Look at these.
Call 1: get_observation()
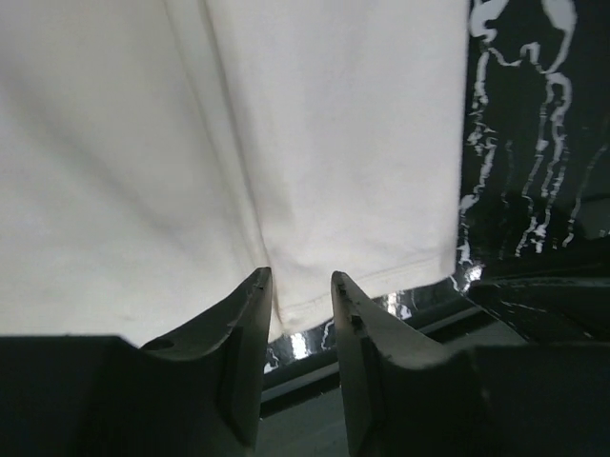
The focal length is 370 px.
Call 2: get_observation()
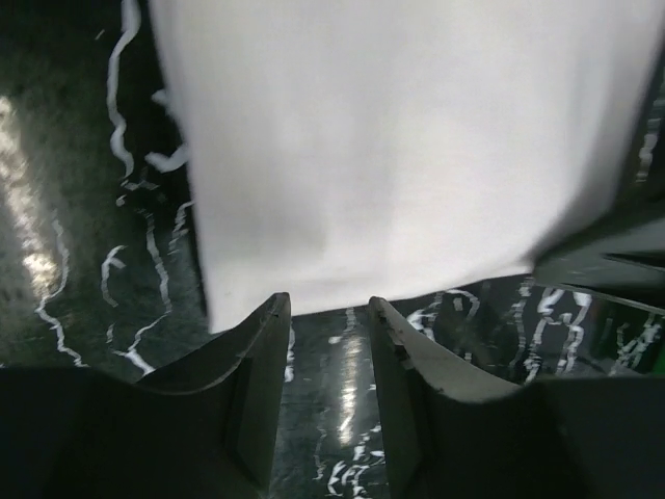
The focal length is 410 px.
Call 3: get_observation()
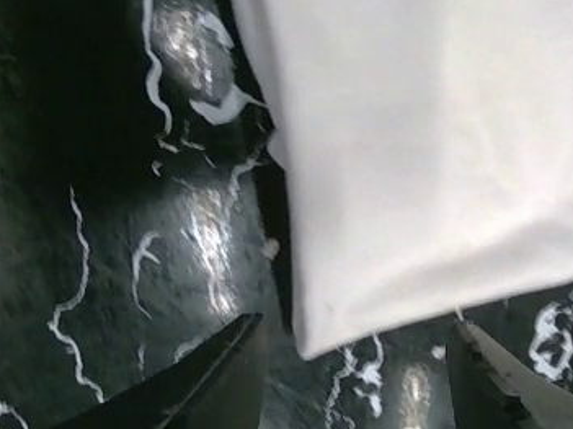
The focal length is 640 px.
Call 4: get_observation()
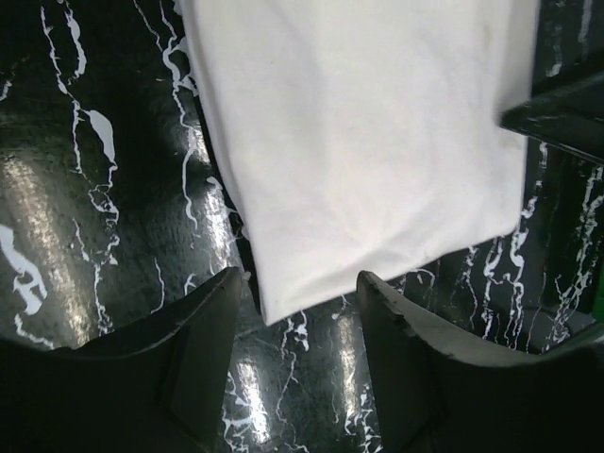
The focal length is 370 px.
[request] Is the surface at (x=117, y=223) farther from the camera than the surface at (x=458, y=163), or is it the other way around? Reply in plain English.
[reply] Between the surface at (x=117, y=223) and the surface at (x=458, y=163), the one lying at greater depth is the surface at (x=458, y=163).
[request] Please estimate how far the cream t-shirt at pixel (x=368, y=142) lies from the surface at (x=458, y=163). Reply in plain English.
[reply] From the cream t-shirt at pixel (x=368, y=142) to the surface at (x=458, y=163) it is 7.6 cm.
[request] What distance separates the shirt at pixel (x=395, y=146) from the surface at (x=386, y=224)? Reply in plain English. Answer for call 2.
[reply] Measured point to point, the shirt at pixel (x=395, y=146) and the surface at (x=386, y=224) are 3.7 cm apart.
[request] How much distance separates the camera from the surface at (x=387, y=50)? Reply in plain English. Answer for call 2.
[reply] Measured from the camera, the surface at (x=387, y=50) is 15.0 cm away.
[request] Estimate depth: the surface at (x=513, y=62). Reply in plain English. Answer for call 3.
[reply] The depth of the surface at (x=513, y=62) is 18.1 cm.
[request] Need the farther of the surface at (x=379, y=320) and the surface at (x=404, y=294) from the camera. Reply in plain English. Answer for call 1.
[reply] Given the surface at (x=379, y=320) and the surface at (x=404, y=294), the farther one from the lens is the surface at (x=404, y=294).
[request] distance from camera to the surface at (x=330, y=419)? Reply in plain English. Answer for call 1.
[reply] Measured from the camera, the surface at (x=330, y=419) is 28.5 cm away.
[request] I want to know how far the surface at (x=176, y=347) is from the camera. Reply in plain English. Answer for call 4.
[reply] From where the picture was taken, the surface at (x=176, y=347) is about 7.7 cm away.
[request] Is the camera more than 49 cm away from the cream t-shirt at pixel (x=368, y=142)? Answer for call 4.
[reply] No
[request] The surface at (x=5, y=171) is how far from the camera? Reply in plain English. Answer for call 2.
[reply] The distance from the camera to the surface at (x=5, y=171) is 13.7 cm.
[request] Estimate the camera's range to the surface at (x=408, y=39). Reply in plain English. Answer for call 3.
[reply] From the look of it, the surface at (x=408, y=39) is 17.0 cm from the camera.
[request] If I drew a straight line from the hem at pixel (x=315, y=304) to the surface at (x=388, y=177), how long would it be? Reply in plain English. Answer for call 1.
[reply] Measured point to point, the hem at pixel (x=315, y=304) and the surface at (x=388, y=177) are 8.0 cm apart.
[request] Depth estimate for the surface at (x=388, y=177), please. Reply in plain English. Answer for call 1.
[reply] The camera sees the surface at (x=388, y=177) at a depth of 19.6 cm.
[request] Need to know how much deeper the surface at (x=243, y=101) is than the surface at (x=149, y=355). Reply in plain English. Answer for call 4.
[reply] The front-to-back separation from the surface at (x=149, y=355) back to the surface at (x=243, y=101) is 13.0 cm.
